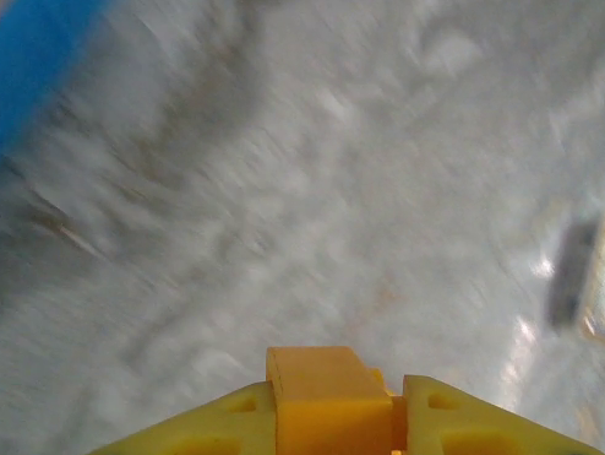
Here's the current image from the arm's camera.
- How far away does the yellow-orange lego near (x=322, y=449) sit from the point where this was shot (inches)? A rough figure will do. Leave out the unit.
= 3
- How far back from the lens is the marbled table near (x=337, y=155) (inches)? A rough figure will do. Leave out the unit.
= 9
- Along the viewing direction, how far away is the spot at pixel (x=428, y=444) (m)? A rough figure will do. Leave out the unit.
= 0.07
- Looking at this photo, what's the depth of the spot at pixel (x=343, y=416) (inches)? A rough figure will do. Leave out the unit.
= 3
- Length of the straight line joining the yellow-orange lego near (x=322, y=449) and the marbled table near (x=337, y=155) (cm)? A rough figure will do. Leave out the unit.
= 18
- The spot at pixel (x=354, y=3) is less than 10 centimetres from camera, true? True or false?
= false
